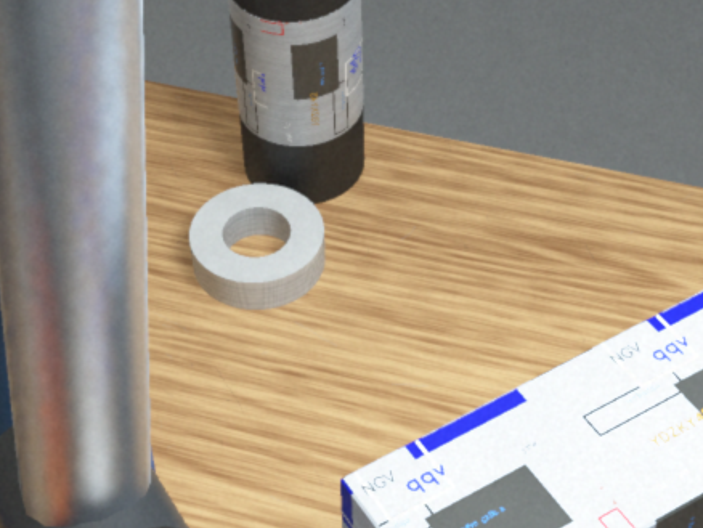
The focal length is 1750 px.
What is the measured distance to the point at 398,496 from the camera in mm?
477

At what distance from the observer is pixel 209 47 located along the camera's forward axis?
2.169m

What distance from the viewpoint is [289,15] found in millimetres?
759

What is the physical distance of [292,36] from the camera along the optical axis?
30.24 inches

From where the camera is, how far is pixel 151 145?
87.8 centimetres

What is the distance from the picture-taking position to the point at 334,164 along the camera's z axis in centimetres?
83.4

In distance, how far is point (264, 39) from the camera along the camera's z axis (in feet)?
2.537

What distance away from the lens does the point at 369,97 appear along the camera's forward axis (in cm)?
210.1

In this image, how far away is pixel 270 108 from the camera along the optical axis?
804 millimetres
